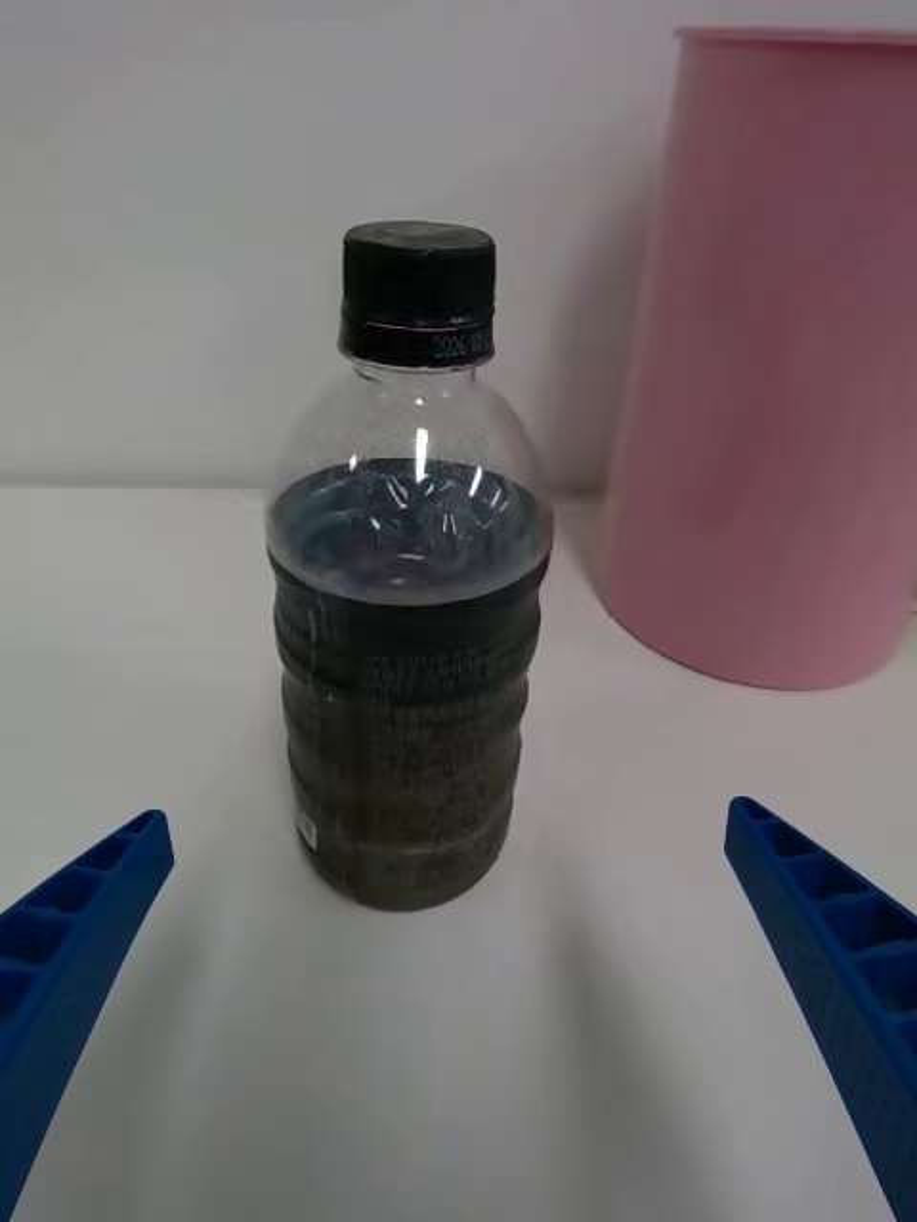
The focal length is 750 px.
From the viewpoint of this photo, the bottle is 0.153 m away.
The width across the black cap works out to 0.029 m.
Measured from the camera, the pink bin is 0.271 m away.
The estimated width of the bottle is 0.062 m.
